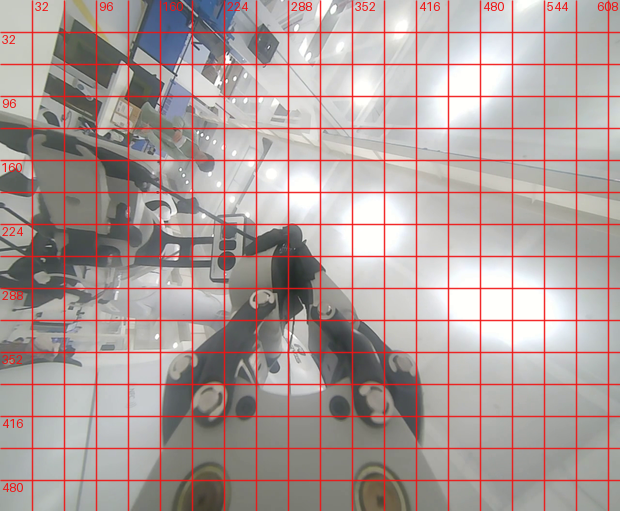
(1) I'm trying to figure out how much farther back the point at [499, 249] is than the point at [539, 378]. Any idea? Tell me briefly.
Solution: Looks like 0.35 m.
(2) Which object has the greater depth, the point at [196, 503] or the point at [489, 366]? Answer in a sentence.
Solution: The farther one is the point at [489, 366].
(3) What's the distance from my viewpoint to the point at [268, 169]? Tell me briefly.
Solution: Close to 5.19 m.
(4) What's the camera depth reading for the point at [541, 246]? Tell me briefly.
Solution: Maybe 1.75 m.
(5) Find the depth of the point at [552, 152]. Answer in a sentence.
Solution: It's 1.70 m away.
